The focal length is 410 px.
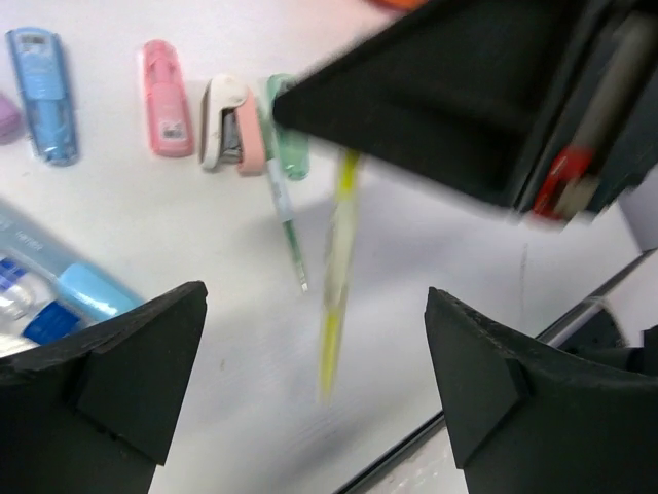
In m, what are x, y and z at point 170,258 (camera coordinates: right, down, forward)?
(-0.101, 0.005, 0.256)

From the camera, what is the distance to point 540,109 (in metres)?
0.101

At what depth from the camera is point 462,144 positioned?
4.65 inches

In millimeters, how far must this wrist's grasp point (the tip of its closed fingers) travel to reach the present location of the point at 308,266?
151

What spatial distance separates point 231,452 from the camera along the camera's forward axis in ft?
0.804

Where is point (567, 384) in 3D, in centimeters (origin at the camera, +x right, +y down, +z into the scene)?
(3.6, 2.0, 6.1)

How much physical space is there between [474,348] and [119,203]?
232 mm

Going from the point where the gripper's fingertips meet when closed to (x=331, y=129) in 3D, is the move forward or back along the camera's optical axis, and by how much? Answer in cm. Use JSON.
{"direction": "back", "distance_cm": 2.3}

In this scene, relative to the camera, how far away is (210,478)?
0.775 feet

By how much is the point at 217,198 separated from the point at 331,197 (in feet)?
0.299

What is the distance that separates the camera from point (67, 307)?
0.709 ft

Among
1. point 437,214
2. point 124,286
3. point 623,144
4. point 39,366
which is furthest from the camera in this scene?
point 437,214

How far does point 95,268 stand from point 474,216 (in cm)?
32.5

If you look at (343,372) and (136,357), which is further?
(343,372)

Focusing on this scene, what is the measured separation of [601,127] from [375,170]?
25.8cm

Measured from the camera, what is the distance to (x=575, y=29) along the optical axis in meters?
0.092

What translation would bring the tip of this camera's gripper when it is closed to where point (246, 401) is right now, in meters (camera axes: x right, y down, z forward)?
(-0.047, 0.080, 0.107)

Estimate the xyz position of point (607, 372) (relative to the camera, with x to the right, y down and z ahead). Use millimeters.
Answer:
(51, 22, 73)

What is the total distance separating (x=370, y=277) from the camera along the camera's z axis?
322mm

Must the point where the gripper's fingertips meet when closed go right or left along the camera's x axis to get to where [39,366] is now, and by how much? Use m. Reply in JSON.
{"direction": "left", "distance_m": 0.046}

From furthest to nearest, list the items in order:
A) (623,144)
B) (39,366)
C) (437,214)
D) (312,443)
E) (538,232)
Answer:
(538,232)
(437,214)
(312,443)
(623,144)
(39,366)

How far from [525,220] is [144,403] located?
1.390 ft

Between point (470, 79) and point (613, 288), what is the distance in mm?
471

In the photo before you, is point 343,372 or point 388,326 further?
point 388,326

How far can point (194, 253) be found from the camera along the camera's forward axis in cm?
26.4

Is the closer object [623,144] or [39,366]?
[39,366]

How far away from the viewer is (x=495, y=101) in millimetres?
112
